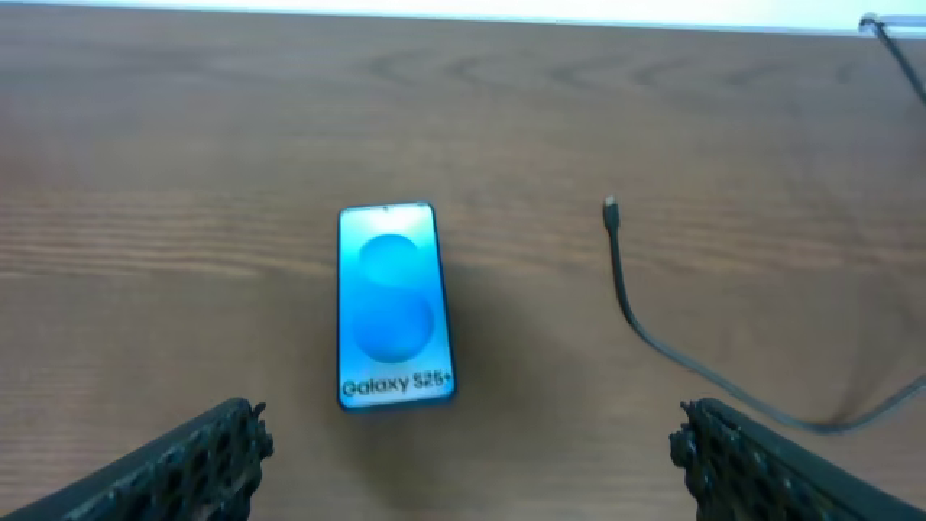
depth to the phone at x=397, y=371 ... 299 mm
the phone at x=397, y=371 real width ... 73 mm
